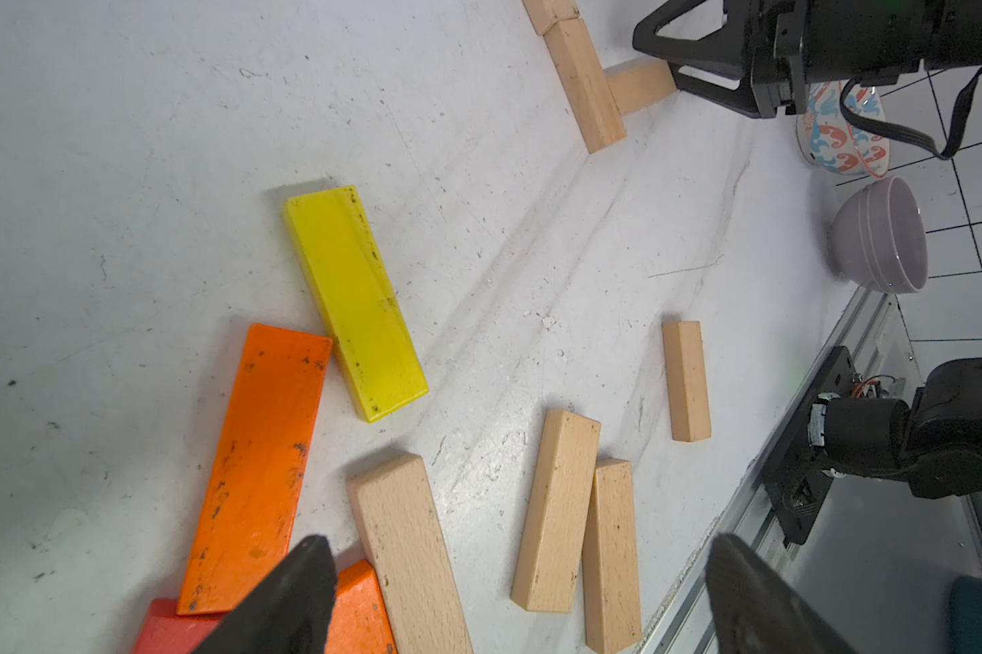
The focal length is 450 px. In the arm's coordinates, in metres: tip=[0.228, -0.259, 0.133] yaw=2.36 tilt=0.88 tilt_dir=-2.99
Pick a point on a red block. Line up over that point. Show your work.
Red block: pixel (171, 634)
Where the gripper would land: (354, 480)
Offset right in the image ≈ -0.054 m
Offset up in the image ≈ -0.037 m
Image right, in the arm's axes = (cos(yaw), sin(yaw)) = (cos(2.36), sin(2.36)) = (-0.710, 0.704)
Image up, in the arm's axes = (-sin(yaw), cos(yaw)) = (-0.704, -0.710)
Move = offset right × image right + offset up × image up = -0.054 × (-0.710, 0.704) + (-0.037) × (-0.704, -0.710) = (0.064, -0.012) m
New position = tip + move = (0.228, -0.259) + (0.064, -0.012) = (0.292, -0.271) m
Distance to move = √(0.064² + (-0.012)²) = 0.065 m
Lined up before moving (within 0.02 m)? 0.065 ≥ 0.02, so no
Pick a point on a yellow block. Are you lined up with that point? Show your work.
Yellow block: pixel (329, 224)
Where the gripper would land: (354, 480)
Offset right in the image ≈ -0.017 m
Offset up in the image ≈ 0.094 m
Image right, in the arm's axes = (cos(yaw), sin(yaw)) = (cos(2.36), sin(2.36)) = (-0.710, 0.704)
Image up, in the arm's axes = (-sin(yaw), cos(yaw)) = (-0.704, -0.710)
Move = offset right × image right + offset up × image up = -0.017 × (-0.710, 0.704) + 0.094 × (-0.704, -0.710) = (-0.054, -0.079) m
New position = tip + move = (0.228, -0.259) + (-0.054, -0.079) = (0.174, -0.338) m
Distance to move = √((-0.054)² + (-0.079)²) = 0.096 m
Lined up (within 0.02 m)? 0.096 ≥ 0.02, so no
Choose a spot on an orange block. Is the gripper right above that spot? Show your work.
Orange block: pixel (257, 474)
Where the gripper would land: (354, 480)
Offset right in the image ≈ -0.035 m
Offset up in the image ≈ 0.006 m
Image right, in the arm's axes = (cos(yaw), sin(yaw)) = (cos(2.36), sin(2.36)) = (-0.710, 0.704)
Image up, in the arm's axes = (-sin(yaw), cos(yaw)) = (-0.704, -0.710)
Move = offset right × image right + offset up × image up = -0.035 × (-0.710, 0.704) + 0.006 × (-0.704, -0.710) = (0.021, -0.029) m
New position = tip + move = (0.228, -0.259) + (0.021, -0.029) = (0.249, -0.288) m
Distance to move = √(0.021² + (-0.029)²) = 0.036 m
Lined up (within 0.02 m)? 0.036 ≥ 0.02, so no
